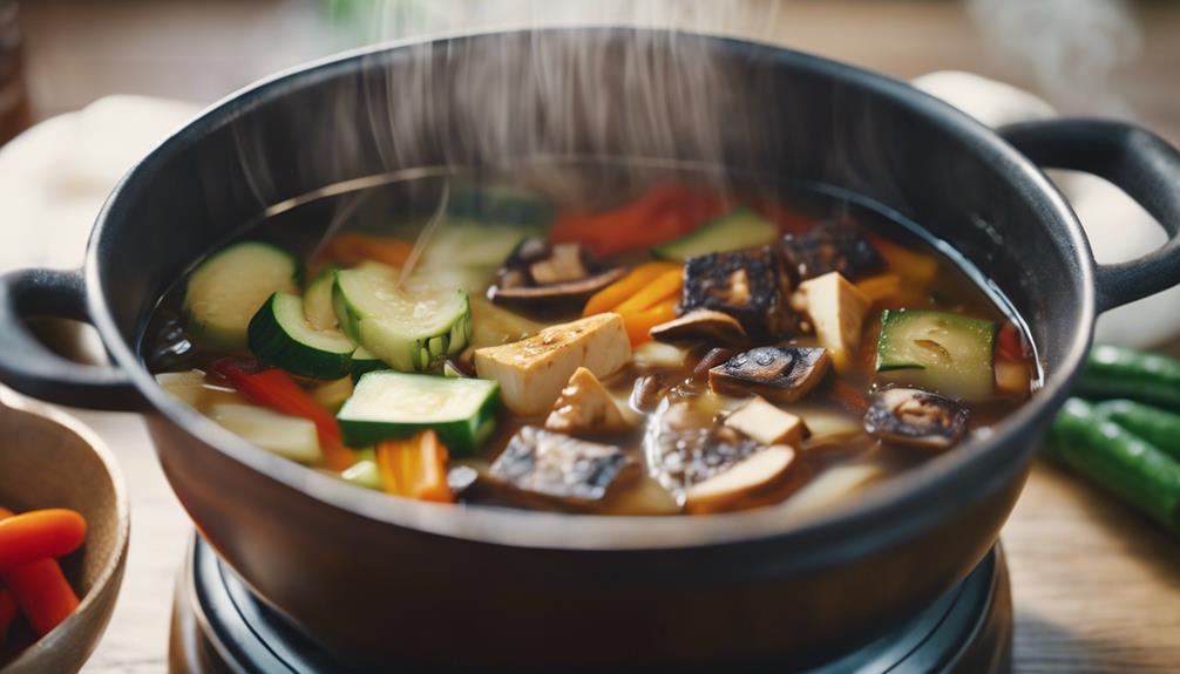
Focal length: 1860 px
Looking at this photo, is the sliced zucchini at (420, 409) or the carrot stick at (625, 286) farther from where the picture was taken?
Answer:
The carrot stick
Where along the depth axis is the sliced mushroom at (561, 467), counting from the camera, in inches?
Answer:
17.9 inches
From the camera, how far is the white tofu piece at (554, 361), in inches?
Answer:
19.4 inches
What depth does the camera see the pot rim at (551, 528) at, in inches?
Answer:
15.1 inches
Say the depth of the surface at (320, 163). Give it in inches.
Answer:
23.5 inches
Depth estimate for the surface at (147, 570), please. Give it in inches.
Answer:
22.2 inches
Distance, the sliced mushroom at (561, 467) to the white tofu piece at (554, 361), in inches?
Answer:
1.8 inches
What depth does the camera see the surface at (146, 513) at, in inches?
Answer:
23.1 inches
